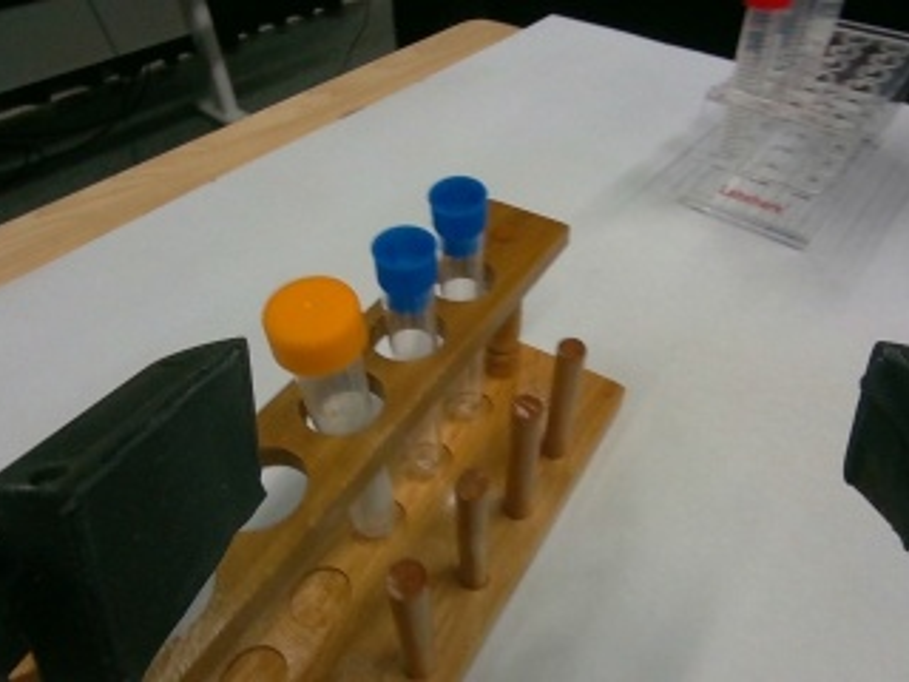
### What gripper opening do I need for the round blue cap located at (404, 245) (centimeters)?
roughly 1.5 cm

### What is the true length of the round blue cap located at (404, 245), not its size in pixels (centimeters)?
around 2.2 cm

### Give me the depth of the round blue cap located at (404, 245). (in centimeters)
The camera is 15.4 cm from the round blue cap located at (404, 245).

